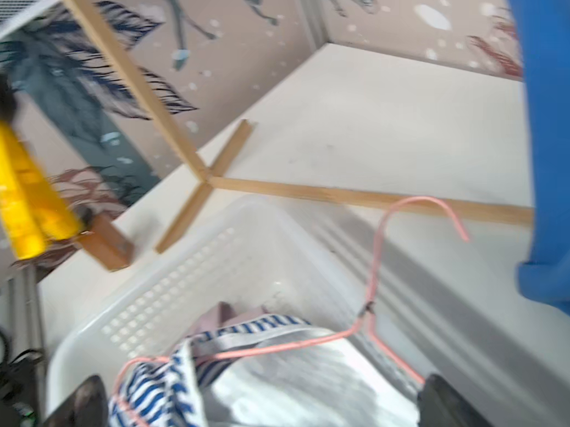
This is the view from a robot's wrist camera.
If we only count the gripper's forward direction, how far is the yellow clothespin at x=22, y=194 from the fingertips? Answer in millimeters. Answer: Something like 71 millimeters.
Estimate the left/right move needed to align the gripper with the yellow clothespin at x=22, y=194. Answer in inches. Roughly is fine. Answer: Close to 4 inches to the left.
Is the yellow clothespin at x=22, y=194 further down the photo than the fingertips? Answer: No.
